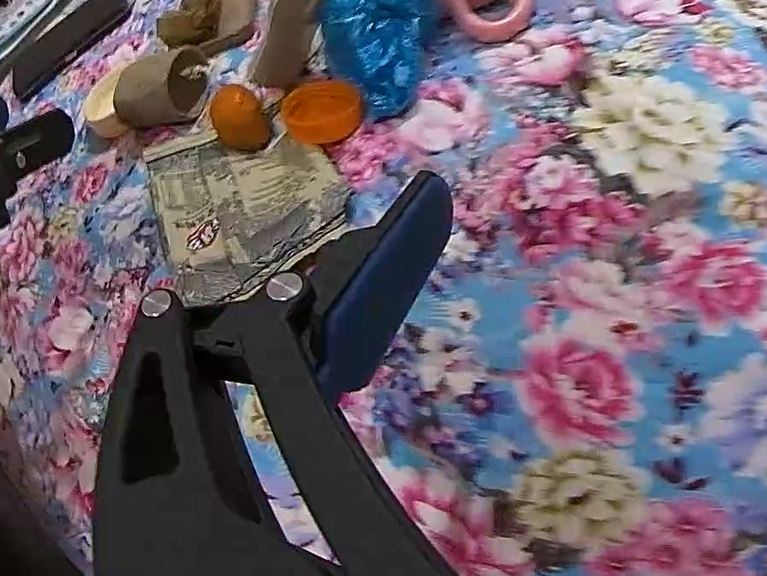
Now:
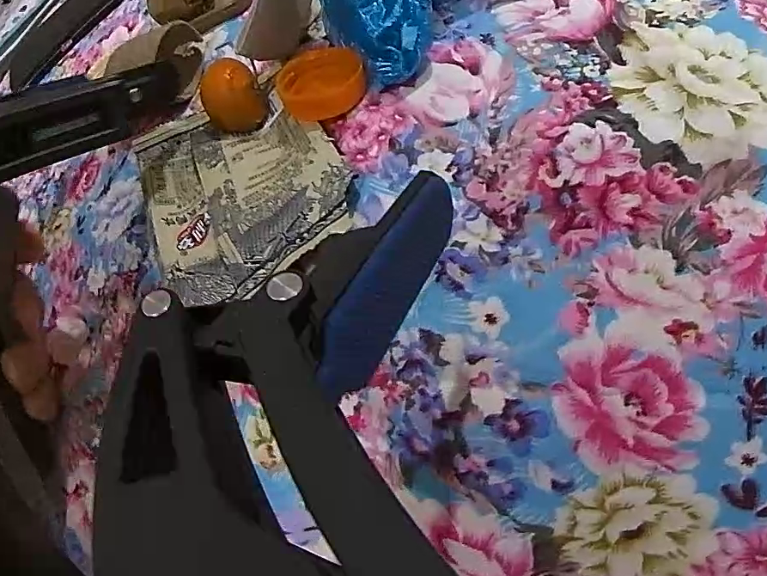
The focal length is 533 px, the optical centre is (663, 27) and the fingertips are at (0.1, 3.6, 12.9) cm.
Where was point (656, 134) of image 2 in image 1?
[612, 167]
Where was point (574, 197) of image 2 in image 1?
[539, 218]
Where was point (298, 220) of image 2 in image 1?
[300, 228]
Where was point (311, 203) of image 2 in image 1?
[312, 214]
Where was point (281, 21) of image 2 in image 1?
[286, 54]
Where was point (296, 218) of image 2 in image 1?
[298, 226]
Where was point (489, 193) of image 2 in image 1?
[467, 212]
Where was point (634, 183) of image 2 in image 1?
[591, 208]
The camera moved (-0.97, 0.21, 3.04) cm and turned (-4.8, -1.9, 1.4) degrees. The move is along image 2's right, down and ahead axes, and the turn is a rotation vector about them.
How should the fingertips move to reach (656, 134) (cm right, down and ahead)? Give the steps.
Same point in image 1: (612, 167)
Lens distortion: small
With the camera's turn undone = (612, 167) rotated by (4.8, 1.9, -1.4) degrees = (633, 121)
Parallax in x = 633 - 656 = -23 px
Pixels from centre = 633 - 663 = -30 px
Depth = (focal length × move right - pixels from centre × move ahead) / parallax = (533 × (-0.97) - (-30) × 3.04) / (-23) = (-517.01 - (-91.2)) / (-23) = -425.81 / (-23) = 18.5 cm
Right of the camera = (x - centre x) × depth / focal length = (656 - 663) × 18.5 / 533 = -0.2 cm
Down from the camera = (y - centre y) × depth / focal length = (134 - 27) × 18.5 / 533 = 3.7 cm
Offset = (right, down, depth) - fingertips = (-0.2, 3.7, 18.5) - (0.1, 3.6, 12.9) = (-0.3, 0.1, 5.6) cm
Between the fingers? no
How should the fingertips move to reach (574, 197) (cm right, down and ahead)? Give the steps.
Same point in image 1: (539, 218)
Lens distortion: too large to triangulate
Estimated depth ≈ 16.1 cm
Right of the camera ≈ -2.8 cm
Down from the camera ≈ 5.4 cm
Offset = (right, down, depth) - fingertips = (-2.8, 5.4, 16.1) - (0.1, 3.6, 12.9) = (-2.9, 1.8, 3.2) cm
Between the fingers? no
